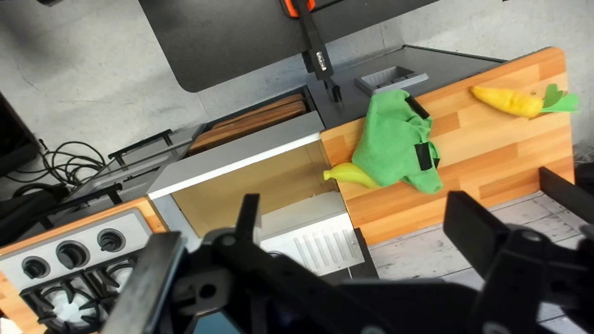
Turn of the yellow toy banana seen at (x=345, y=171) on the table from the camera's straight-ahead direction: 82°
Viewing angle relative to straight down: 22°
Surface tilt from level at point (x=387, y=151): 14°
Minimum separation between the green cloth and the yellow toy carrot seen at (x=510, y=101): 6.9 cm
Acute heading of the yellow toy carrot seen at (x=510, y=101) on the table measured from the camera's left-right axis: 0°
